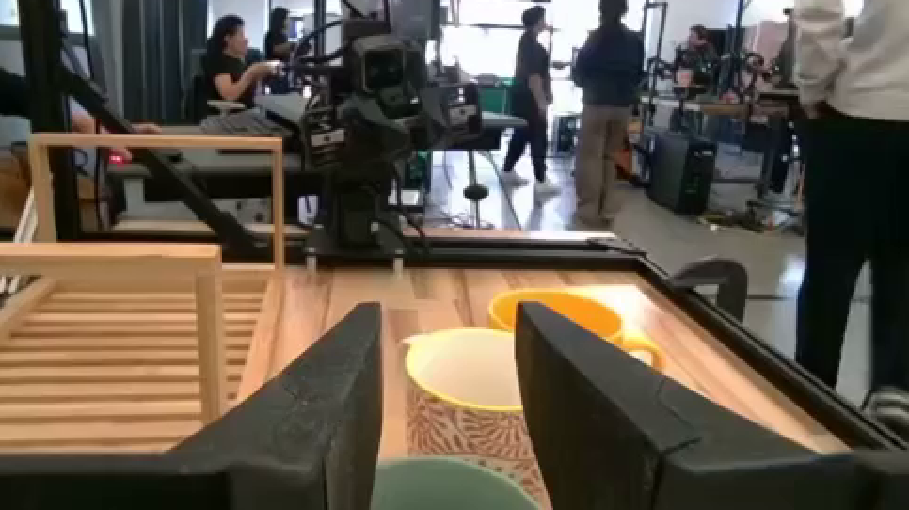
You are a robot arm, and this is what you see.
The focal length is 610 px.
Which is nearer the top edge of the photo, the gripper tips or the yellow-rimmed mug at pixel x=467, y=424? The gripper tips.
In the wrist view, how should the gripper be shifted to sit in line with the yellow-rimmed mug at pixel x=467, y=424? Right 0.8 inches; down 4.9 inches.
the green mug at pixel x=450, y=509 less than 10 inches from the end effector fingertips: Yes.
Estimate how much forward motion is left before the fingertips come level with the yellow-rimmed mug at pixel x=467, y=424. 4.9 inches.
